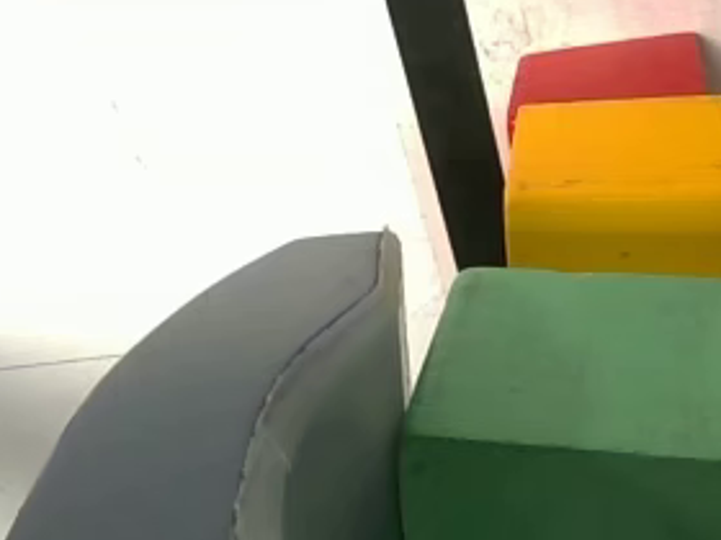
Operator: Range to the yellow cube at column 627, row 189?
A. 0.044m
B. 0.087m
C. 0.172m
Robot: C. 0.172m
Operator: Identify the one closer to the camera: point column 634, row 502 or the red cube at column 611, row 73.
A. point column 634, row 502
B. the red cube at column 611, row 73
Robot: A. point column 634, row 502
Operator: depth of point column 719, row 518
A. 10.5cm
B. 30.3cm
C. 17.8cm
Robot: A. 10.5cm
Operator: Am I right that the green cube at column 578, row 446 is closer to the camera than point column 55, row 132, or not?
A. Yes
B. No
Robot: A. Yes
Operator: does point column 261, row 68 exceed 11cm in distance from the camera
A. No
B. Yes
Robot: B. Yes
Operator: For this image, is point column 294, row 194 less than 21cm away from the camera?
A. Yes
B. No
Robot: B. No
